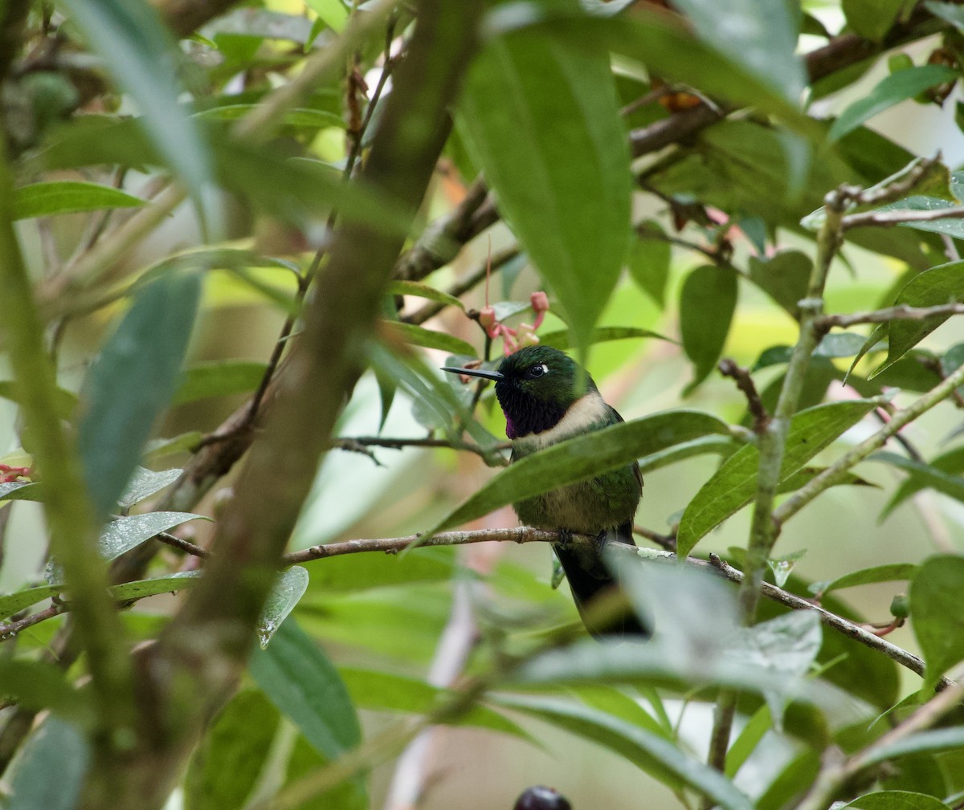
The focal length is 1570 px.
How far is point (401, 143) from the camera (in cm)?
19.6
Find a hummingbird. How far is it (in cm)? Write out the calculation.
Position in the image: (569, 506)
Endpoints: (528, 348), (623, 634)
Span in the image = sqrt((623 - 528)^2 + (634 - 348)^2) = 301 px
True span ≈ 8.3 cm
Distance = focal length * true span / span in the image = 1570 * 8.3 / 301 = 43.3 cm
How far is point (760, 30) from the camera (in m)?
0.199
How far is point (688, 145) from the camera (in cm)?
34.2
